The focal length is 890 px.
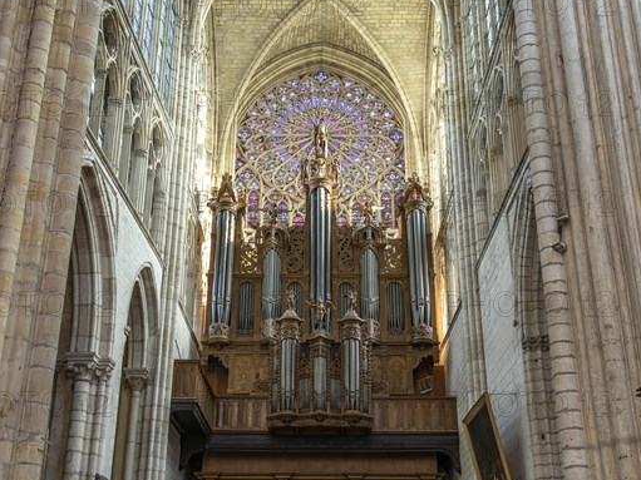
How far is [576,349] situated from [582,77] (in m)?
3.51

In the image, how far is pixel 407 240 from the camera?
24.9 meters

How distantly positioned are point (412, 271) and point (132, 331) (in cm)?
896

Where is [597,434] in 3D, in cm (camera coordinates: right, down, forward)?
(318, 223, 1024)

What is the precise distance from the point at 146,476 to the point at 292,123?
14978 millimetres

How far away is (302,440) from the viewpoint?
68.7 ft

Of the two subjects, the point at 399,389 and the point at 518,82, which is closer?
the point at 518,82

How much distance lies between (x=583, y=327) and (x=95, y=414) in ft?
25.3

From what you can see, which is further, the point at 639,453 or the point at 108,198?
the point at 108,198

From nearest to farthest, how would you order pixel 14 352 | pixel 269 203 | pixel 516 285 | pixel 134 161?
pixel 14 352, pixel 516 285, pixel 134 161, pixel 269 203

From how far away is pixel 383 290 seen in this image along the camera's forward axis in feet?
79.6

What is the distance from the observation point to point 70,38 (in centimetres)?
1133

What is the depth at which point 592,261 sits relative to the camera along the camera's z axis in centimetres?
1075

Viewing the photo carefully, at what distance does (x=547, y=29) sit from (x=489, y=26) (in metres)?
5.66

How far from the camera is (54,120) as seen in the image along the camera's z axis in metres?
10.7

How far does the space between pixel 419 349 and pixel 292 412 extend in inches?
179

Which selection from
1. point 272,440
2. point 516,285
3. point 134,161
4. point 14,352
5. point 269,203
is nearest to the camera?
point 14,352

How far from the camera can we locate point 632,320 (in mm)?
10212

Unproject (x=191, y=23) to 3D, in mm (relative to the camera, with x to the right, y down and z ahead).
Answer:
(-3239, -5440, 22297)

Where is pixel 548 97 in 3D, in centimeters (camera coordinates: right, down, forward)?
(308, -193, 1202)

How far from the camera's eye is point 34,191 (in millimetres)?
10267

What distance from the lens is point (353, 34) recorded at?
93.8 ft

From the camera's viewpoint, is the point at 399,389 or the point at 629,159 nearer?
the point at 629,159
